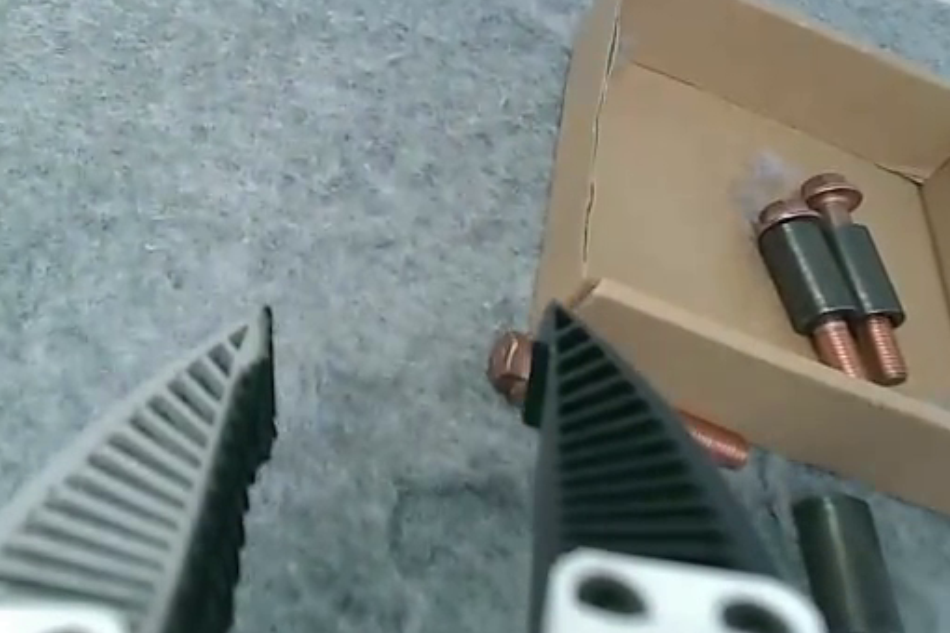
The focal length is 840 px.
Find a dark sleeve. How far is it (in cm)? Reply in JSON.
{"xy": [844, 568], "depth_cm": 20.9}
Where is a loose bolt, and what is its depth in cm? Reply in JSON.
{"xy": [513, 363], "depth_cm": 21.5}
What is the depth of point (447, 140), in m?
0.278
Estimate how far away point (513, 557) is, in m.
0.195
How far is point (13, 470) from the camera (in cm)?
18.0
